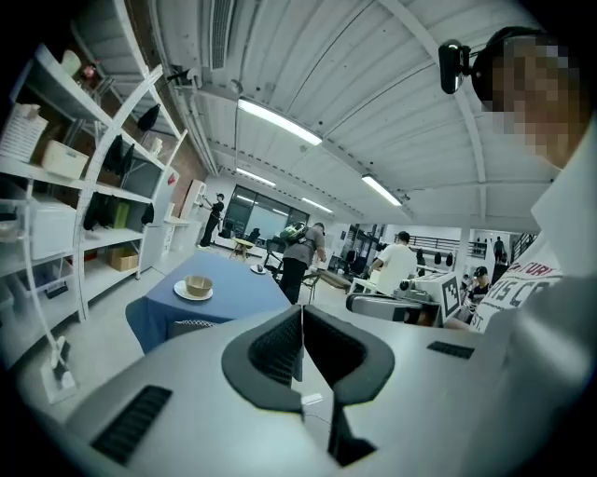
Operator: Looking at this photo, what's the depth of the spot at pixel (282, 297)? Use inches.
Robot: 29.1 inches or so.
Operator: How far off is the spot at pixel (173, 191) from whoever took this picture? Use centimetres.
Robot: Looks like 247.8 centimetres.
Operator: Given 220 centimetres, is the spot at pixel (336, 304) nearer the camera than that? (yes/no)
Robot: No.
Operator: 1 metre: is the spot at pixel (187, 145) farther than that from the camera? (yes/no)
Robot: Yes.
